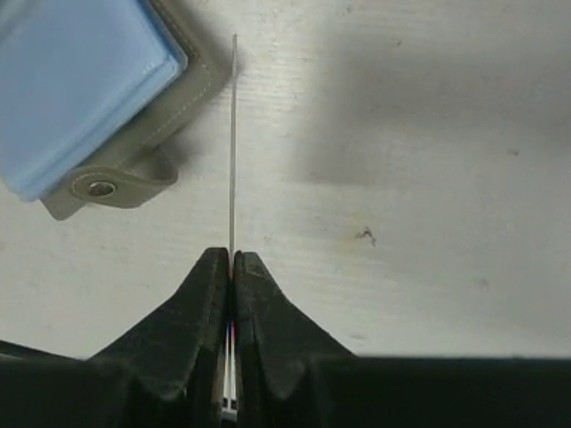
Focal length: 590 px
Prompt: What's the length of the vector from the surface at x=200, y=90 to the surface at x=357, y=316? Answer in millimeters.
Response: 113 millimeters

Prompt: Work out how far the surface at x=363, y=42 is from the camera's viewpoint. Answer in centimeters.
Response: 19.3 centimeters

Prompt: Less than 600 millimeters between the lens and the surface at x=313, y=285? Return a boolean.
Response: true

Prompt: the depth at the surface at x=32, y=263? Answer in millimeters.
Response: 289 millimeters

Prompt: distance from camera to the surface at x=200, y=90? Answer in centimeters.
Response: 20.5 centimeters

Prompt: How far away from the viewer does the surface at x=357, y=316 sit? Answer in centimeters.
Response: 24.9 centimeters

